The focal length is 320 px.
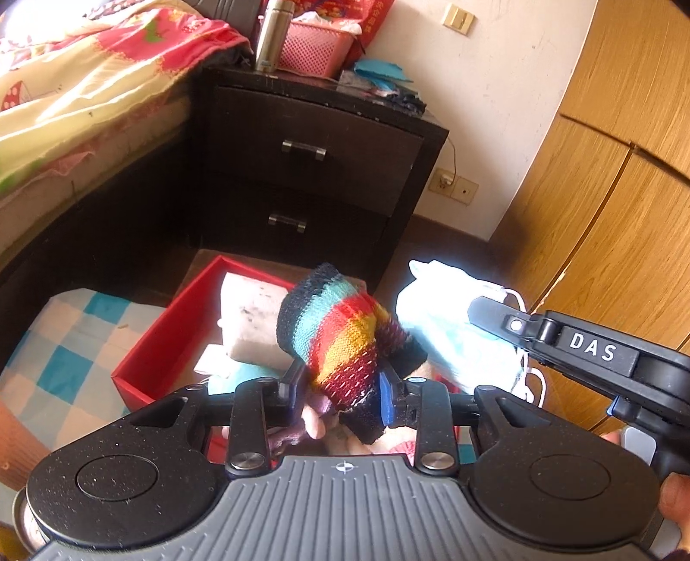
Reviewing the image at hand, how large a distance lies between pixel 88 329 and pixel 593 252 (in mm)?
951

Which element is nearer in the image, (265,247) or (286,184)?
(286,184)

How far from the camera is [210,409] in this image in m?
0.084

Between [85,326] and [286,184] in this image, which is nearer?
[85,326]

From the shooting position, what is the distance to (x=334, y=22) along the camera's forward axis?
24.88 inches

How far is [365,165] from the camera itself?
0.617 m

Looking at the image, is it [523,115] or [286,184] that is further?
[523,115]

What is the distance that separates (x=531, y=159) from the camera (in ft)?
3.010

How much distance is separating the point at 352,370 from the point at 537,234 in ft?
3.113

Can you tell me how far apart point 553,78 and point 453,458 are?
1.192 meters

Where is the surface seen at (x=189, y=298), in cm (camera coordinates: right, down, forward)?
(-14.7, 0.6, 28.1)

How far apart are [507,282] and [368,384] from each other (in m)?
0.994

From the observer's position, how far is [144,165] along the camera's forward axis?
47.3 cm

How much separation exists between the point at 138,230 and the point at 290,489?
623mm

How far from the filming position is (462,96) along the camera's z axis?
2.721 feet

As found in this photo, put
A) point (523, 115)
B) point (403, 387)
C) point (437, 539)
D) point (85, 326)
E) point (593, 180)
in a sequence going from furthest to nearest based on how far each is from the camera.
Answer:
1. point (523, 115)
2. point (593, 180)
3. point (85, 326)
4. point (403, 387)
5. point (437, 539)

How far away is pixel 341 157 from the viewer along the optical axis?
2.006 ft

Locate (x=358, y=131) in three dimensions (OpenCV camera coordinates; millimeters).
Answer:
(28, -312, 575)

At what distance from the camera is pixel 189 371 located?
0.286m

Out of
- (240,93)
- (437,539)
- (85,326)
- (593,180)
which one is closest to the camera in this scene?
(437,539)

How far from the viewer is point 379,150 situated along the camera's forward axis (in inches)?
23.44

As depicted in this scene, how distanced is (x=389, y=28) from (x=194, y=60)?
0.598 metres

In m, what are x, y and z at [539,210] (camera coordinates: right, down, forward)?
(0.607, -0.253, 0.849)
